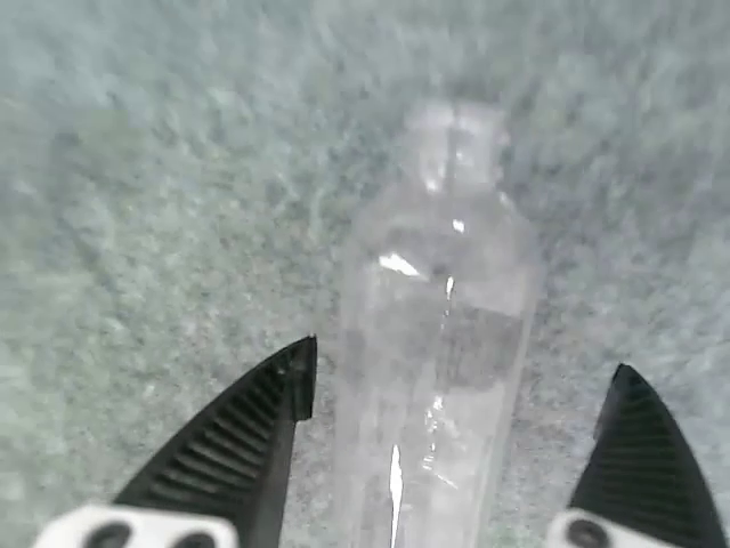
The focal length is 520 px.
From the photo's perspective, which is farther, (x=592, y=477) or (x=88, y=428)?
(x=88, y=428)

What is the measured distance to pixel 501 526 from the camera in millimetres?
173

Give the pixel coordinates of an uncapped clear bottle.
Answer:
(439, 341)

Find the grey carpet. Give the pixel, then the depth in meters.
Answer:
(137, 172), 0.125 meters

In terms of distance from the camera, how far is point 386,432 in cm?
15.4

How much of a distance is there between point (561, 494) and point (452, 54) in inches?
5.45

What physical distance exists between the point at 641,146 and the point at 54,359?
16.4 centimetres

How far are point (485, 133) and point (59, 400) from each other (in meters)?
0.140

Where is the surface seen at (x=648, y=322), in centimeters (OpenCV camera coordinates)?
(7.9, 1.4, 14.2)

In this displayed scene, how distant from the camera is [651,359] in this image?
5.78 inches

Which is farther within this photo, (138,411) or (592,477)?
(138,411)

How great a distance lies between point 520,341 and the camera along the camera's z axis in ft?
0.475

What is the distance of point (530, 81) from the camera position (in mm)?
116

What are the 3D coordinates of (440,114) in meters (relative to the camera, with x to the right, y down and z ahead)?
(0.018, -0.036, 0.119)

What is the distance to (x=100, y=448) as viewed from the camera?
160 mm

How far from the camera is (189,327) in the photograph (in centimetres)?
14.3

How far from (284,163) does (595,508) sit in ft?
0.308

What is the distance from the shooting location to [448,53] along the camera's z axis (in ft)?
0.374
